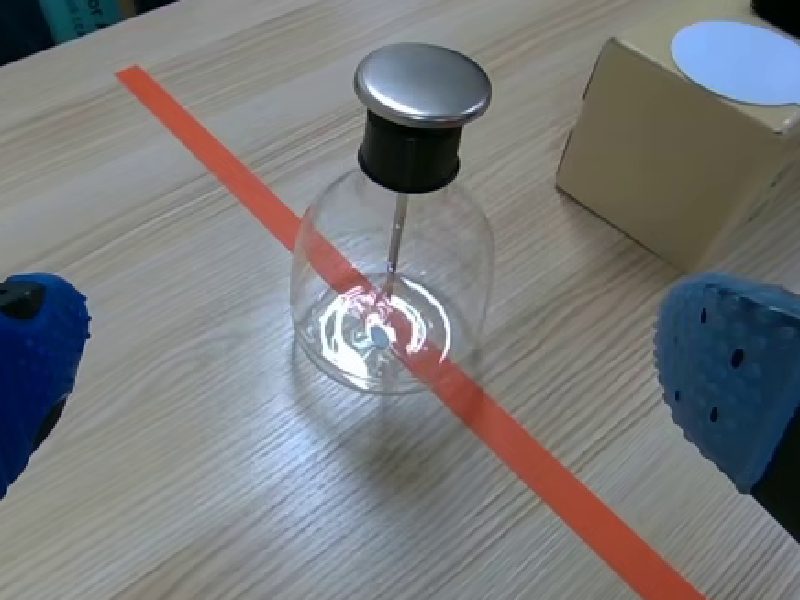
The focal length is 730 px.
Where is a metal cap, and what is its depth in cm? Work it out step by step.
Location: (413, 85)
Edges: (355, 85), (490, 85)
Size in pixels = 490 - 355 = 135 px
Real size ~ 4.8 cm
Distance = focal length * real size / size in pixels = 730 * 4.8 / 135 = 26.0 cm
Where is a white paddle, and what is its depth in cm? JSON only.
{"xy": [744, 63], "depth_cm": 34.9}
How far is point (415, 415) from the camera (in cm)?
34.3
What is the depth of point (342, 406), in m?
0.346
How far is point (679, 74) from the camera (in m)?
0.346
